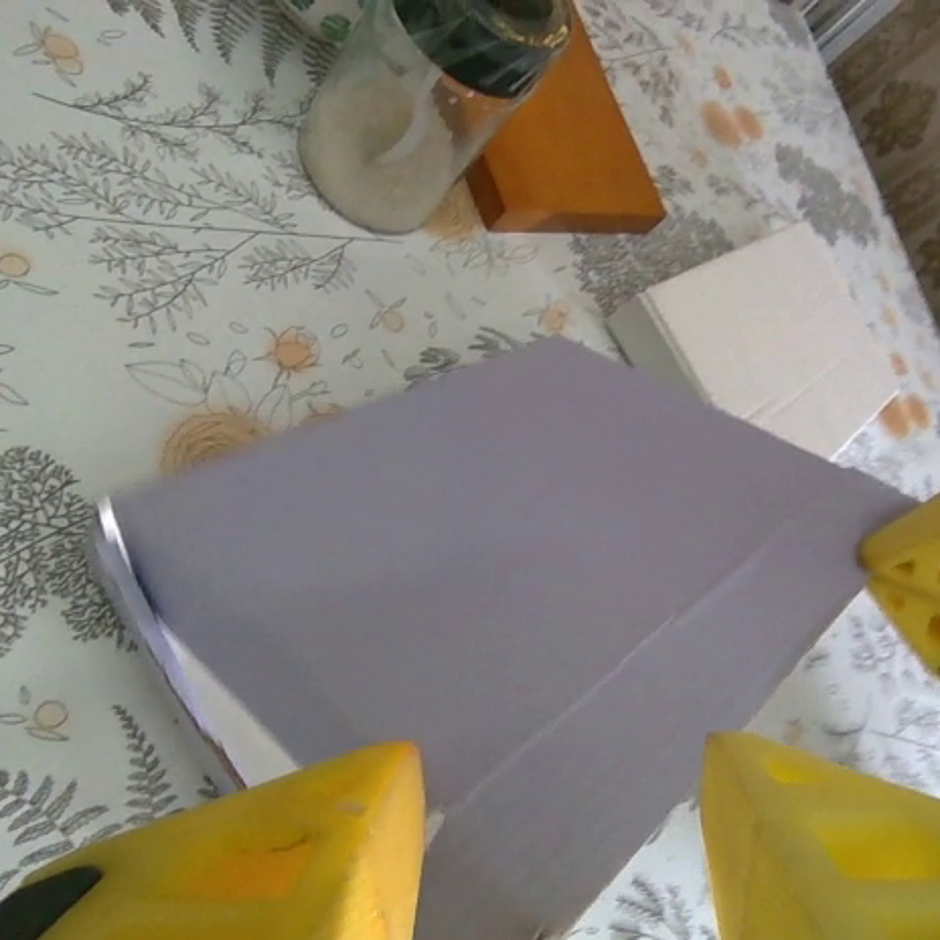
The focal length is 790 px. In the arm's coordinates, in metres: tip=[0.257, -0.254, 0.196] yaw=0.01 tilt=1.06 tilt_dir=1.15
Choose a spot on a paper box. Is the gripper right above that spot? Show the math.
Paper box: pixel (539, 568)
Going straight down, the gripper lands at: (185, 837)
Offset right in the image ~ 0.044 m
Offset up in the image ~ 0.057 m
Image right, in the arm's axes = (cos(yaw), sin(yaw)) = (cos(0.01), sin(0.01)) = (1.000, 0.010)
Image up, in the arm's axes = (-sin(yaw), cos(yaw)) = (-0.010, 1.000)
Move = offset right * image right + offset up * image up = 0.044 * (1.000, 0.010) + 0.057 * (-0.010, 1.000) = (0.043, 0.057) m
Target = tip + move = (0.257, -0.254) + (0.043, 0.057) = (0.300, -0.197) m
Distance to move = sqrt(0.043**2 + 0.057**2) = 0.071 m
Lined up (within 0.02 m)? 0.071 >= 0.02, so no
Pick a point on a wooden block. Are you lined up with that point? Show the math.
Wooden block: pixel (564, 171)
Going straight down, the gripper lands at: (185, 837)
Offset right in the image ~ 0.117 m
Offset up in the image ~ 0.314 m
Image right, in the arm's axes = (cos(yaw), sin(yaw)) = (cos(0.01), sin(0.01)) = (1.000, 0.010)
Image up, in the arm's axes = (-sin(yaw), cos(yaw)) = (-0.010, 1.000)
Move = offset right * image right + offset up * image up = 0.117 * (1.000, 0.010) + 0.314 * (-0.010, 1.000) = (0.114, 0.315) m
Target = tip + move = (0.257, -0.254) + (0.114, 0.315) = (0.371, 0.061) m
Distance to move = sqrt(0.114**2 + 0.315**2) = 0.335 m
Lined up (within 0.02 m)? 0.335 >= 0.02, so no
